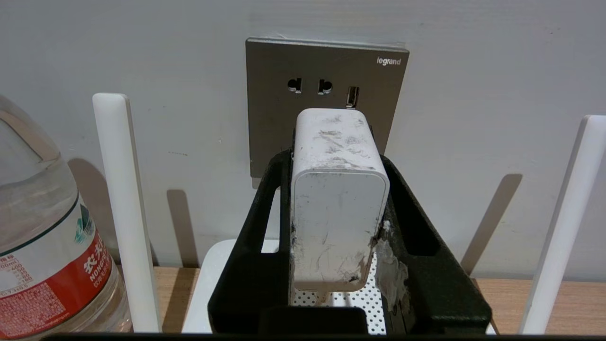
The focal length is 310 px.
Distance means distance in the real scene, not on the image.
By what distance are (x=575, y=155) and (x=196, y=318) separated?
253mm

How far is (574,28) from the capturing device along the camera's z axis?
0.17 m

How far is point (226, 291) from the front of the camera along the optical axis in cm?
7.0

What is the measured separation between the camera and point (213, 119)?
194 mm

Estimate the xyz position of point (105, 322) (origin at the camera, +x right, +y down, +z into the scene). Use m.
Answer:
(-0.121, 0.090, 0.186)

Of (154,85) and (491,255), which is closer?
(154,85)

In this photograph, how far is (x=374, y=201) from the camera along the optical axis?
99mm

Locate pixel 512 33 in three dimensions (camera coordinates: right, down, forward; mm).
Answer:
(113, -77, 166)

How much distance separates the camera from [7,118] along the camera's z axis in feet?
0.42

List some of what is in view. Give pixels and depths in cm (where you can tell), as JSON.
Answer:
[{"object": "adapter", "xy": [337, 208], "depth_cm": 10.0}, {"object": "red-capped water bottle", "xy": [42, 255]}, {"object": "grey wall socket", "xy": [326, 76], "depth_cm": 16.9}]

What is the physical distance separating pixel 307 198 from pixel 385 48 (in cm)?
10.8

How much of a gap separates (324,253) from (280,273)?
0.04 meters

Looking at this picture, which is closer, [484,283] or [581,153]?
[581,153]

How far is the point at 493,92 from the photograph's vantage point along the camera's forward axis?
184 millimetres

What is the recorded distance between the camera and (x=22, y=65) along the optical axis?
176mm

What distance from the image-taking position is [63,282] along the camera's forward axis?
153 millimetres

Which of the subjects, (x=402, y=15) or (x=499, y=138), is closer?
(x=402, y=15)

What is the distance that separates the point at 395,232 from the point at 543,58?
0.522ft
